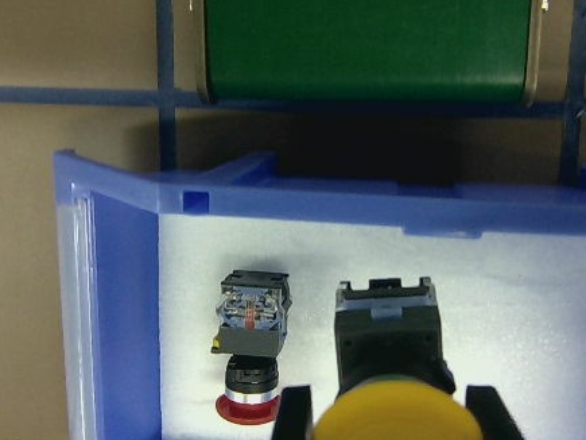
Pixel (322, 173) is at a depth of 38.4 cm.
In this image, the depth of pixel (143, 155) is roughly 40.0 cm.
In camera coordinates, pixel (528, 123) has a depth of 35.7 cm.
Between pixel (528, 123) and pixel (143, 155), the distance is 23.6 cm.
